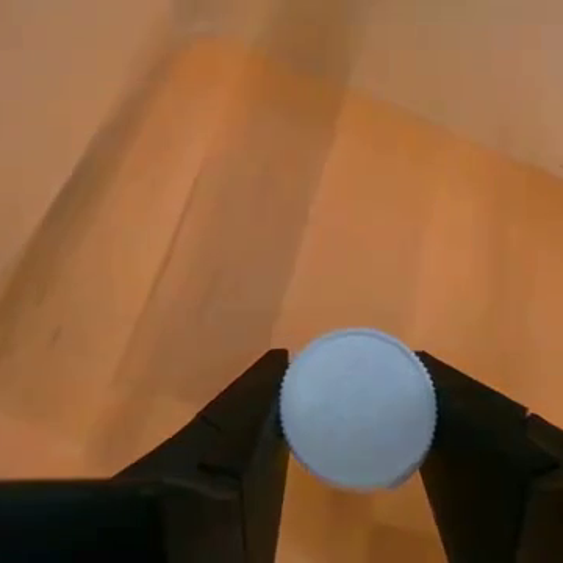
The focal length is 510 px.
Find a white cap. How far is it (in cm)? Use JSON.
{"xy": [357, 396], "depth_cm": 9.0}
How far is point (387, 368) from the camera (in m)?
0.092
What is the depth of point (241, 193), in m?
0.190
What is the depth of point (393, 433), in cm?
8.8
